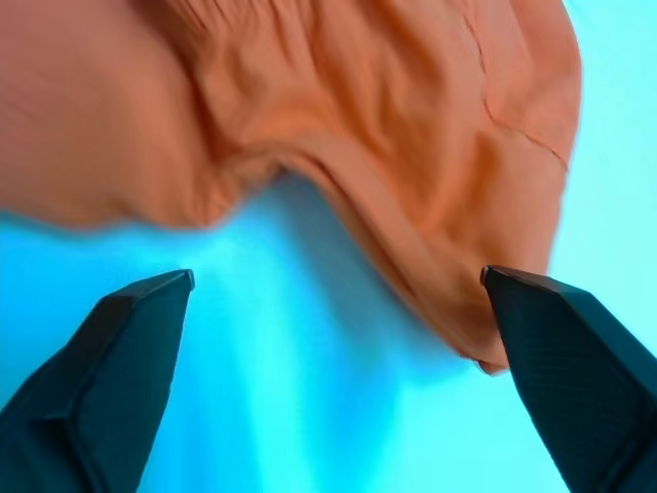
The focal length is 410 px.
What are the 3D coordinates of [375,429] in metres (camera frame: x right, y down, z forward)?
(0.015, 0.052, 0.114)

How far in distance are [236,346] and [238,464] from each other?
0.03 meters

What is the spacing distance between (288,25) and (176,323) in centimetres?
8.3

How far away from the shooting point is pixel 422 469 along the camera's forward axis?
11.4 cm

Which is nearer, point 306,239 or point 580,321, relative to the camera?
point 580,321

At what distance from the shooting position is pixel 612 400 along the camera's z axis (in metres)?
0.06

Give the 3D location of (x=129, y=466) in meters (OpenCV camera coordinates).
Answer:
(-0.035, 0.039, 0.071)

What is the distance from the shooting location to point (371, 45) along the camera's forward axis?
0.393 feet

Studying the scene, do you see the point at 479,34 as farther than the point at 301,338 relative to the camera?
Yes

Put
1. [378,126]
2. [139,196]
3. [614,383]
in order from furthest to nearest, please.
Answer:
[378,126], [139,196], [614,383]

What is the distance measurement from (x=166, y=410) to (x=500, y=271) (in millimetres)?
85

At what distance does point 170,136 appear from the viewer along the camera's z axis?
3.73 inches

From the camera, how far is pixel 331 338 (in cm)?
11.6

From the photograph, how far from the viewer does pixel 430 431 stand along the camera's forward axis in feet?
0.39

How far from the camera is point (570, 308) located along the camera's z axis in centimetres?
7.0

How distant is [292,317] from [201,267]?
2.8cm

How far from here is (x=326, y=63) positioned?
0.381 ft

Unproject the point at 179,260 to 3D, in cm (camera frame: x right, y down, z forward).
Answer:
(-3.6, 0.4, 10.1)

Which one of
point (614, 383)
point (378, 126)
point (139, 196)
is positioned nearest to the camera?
point (614, 383)

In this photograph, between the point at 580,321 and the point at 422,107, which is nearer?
the point at 580,321

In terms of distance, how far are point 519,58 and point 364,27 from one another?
7.9cm

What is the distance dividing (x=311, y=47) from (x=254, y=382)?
3.69 inches

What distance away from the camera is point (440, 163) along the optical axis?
0.397ft
